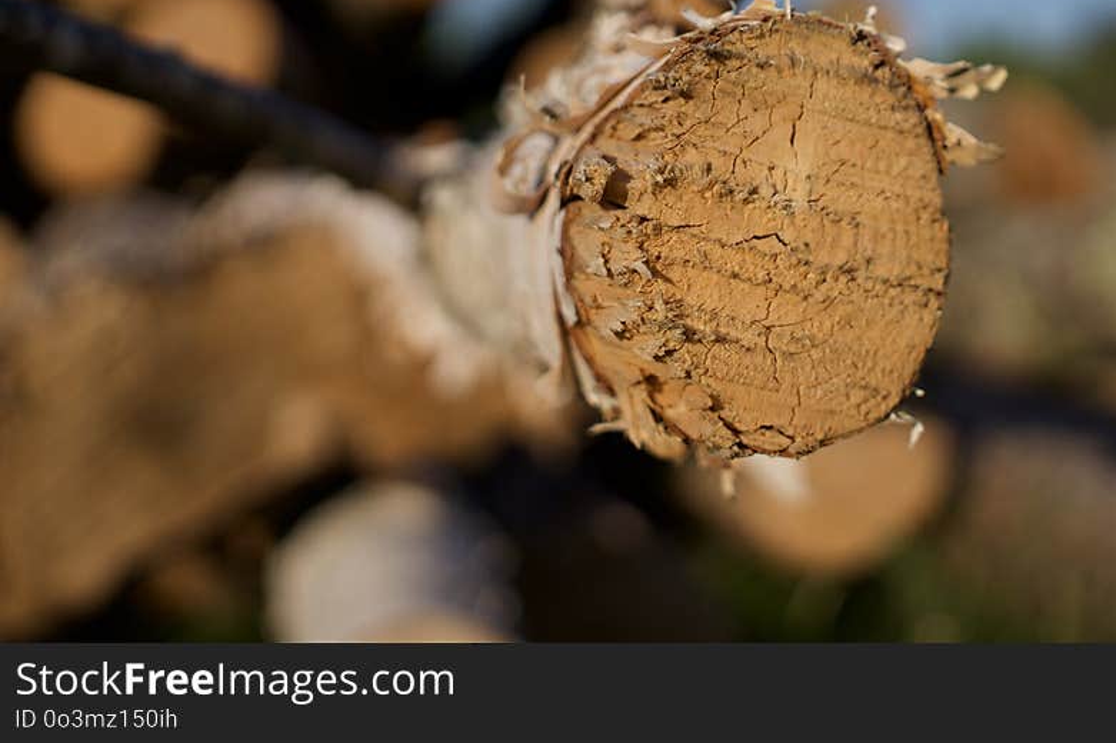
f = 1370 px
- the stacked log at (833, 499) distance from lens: 25 inches
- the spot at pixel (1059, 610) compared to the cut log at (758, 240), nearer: The cut log at (758, 240)
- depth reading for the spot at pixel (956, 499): 27 inches
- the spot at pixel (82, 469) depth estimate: 21 inches
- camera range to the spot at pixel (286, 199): 21 inches
